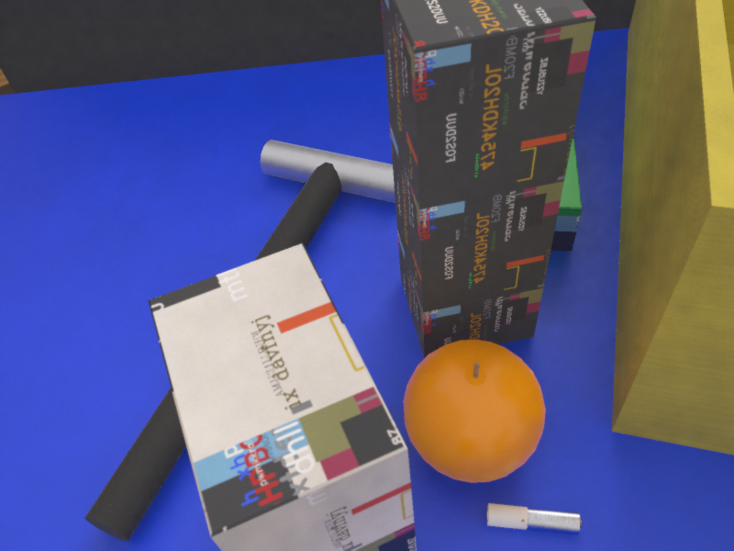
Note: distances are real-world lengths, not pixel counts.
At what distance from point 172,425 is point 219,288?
140 mm

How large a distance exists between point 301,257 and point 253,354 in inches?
1.79

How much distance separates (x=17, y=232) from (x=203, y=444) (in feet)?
1.211

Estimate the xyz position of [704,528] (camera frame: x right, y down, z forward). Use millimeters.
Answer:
(164, 123, 318)

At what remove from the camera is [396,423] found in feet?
1.207

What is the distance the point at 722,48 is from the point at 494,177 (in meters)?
0.111

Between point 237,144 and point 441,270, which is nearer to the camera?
point 441,270

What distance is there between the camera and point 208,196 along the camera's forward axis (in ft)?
1.649

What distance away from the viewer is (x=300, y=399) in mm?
213

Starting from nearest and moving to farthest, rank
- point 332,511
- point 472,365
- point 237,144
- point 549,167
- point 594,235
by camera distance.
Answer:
1. point 332,511
2. point 549,167
3. point 472,365
4. point 594,235
5. point 237,144

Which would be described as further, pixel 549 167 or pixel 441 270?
pixel 441 270

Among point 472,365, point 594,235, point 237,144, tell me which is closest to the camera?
point 472,365

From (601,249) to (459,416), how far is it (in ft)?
0.637

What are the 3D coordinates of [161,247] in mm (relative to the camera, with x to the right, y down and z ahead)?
(-148, -20, 472)

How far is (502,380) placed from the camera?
1.009 ft

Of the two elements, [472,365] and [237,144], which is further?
[237,144]

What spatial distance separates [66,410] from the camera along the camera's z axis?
1.286ft

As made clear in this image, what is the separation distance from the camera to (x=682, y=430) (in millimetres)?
335

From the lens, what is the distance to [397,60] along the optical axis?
10.74 inches

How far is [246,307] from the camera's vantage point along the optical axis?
23.9cm

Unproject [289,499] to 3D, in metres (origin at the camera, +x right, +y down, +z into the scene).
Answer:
(-0.023, 0.066, 0.192)

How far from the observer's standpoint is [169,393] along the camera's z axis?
366 mm

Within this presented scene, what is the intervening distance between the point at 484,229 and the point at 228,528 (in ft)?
0.603
